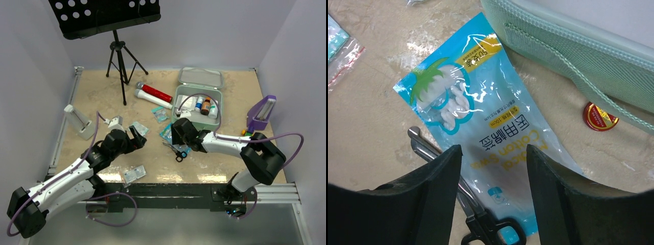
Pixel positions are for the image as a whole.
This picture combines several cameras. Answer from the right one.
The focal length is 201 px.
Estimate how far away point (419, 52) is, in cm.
17.1
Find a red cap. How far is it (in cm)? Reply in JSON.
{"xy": [600, 116], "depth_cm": 15.1}
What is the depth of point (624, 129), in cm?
15.7
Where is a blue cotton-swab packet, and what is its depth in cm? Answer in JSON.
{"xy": [476, 102], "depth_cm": 15.1}
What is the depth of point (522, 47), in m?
0.125
